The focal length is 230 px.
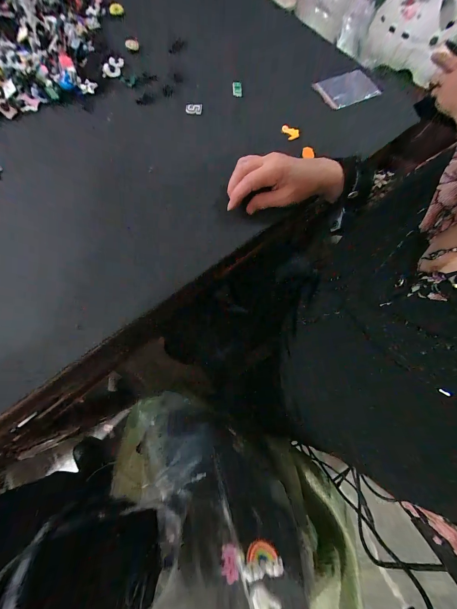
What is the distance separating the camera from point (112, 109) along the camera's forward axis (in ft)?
1.330

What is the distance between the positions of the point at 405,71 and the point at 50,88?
0.803 metres

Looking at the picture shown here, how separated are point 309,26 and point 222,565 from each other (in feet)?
3.181

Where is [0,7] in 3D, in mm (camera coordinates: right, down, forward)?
(-417, -542, 416)

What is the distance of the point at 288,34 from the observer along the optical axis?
1.714ft

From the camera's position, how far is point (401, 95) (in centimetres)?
58.3

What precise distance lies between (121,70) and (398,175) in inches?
19.88

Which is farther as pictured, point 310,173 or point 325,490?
point 325,490

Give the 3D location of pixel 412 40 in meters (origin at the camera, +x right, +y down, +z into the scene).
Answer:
(0.436, -0.626, 0.541)

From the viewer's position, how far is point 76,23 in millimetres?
425

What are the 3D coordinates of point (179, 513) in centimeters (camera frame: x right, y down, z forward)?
(-4.0, 17.2, 18.7)

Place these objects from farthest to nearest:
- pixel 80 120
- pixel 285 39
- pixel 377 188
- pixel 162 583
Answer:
1. pixel 285 39
2. pixel 80 120
3. pixel 377 188
4. pixel 162 583

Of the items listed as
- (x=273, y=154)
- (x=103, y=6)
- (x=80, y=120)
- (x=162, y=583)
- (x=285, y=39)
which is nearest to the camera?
(x=162, y=583)

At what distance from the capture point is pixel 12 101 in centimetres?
36.6

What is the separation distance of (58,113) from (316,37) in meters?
0.656

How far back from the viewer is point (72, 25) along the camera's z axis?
1.365 ft

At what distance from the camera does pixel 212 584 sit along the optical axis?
0.570 ft

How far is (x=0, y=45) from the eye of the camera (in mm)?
407

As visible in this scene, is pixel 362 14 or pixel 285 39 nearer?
pixel 285 39

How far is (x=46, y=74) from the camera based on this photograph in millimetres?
371

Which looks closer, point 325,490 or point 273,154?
point 273,154

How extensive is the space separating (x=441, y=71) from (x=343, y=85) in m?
0.341

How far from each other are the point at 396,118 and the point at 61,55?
76.7 centimetres
